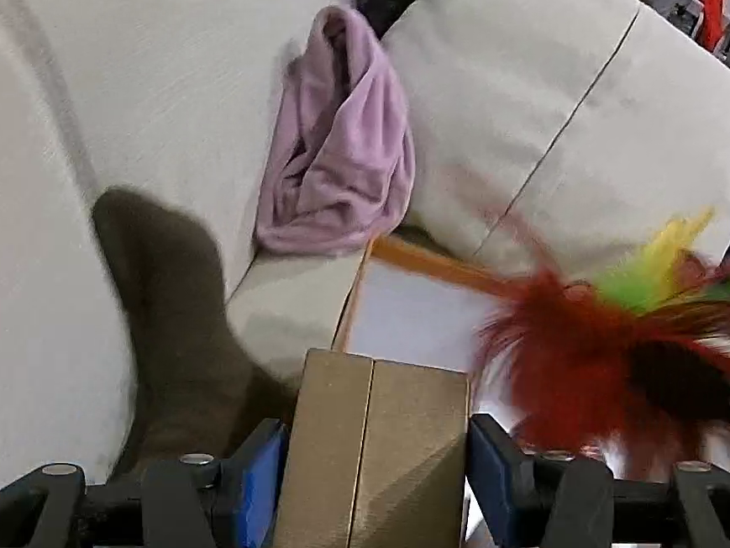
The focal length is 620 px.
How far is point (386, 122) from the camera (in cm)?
50.2
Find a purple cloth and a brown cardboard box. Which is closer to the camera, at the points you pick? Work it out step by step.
Purple cloth: at (337, 184), depth ~ 49.9 cm
Brown cardboard box: at (375, 476), depth ~ 11.8 cm
Compare the depths: 11.8 < 49.9
Answer: brown cardboard box
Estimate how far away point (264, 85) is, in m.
0.48
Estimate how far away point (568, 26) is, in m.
0.57
